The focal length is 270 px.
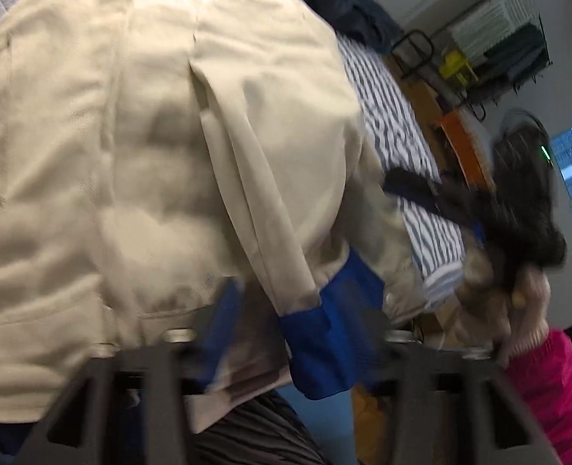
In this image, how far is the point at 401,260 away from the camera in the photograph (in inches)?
8.96

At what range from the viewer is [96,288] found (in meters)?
0.084

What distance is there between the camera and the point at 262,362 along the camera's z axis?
0.453ft

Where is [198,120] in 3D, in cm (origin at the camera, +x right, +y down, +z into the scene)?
(-5.9, -7.6, 16.4)

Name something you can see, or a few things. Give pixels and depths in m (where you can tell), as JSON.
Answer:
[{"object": "striped bedspread", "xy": [398, 115], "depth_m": 0.399}, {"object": "clothes rack", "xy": [503, 42]}, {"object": "jacket", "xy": [120, 151], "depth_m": 0.128}]

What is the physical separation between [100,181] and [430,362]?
144 mm

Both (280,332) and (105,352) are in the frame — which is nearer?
(105,352)

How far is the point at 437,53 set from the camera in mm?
1495

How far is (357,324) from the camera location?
0.287 feet

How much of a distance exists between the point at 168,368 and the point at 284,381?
4.22 inches

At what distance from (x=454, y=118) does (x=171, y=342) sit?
1878 mm

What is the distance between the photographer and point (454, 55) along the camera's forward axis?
4.930ft

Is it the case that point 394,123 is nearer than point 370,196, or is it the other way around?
point 370,196

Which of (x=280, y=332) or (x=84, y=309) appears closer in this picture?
(x=84, y=309)

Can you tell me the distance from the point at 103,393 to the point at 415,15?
2.549 meters

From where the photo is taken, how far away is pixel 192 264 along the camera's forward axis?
0.416 feet

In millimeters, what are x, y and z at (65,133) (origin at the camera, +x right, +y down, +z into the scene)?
(-114, -49, 95)

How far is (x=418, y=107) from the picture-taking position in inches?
60.44
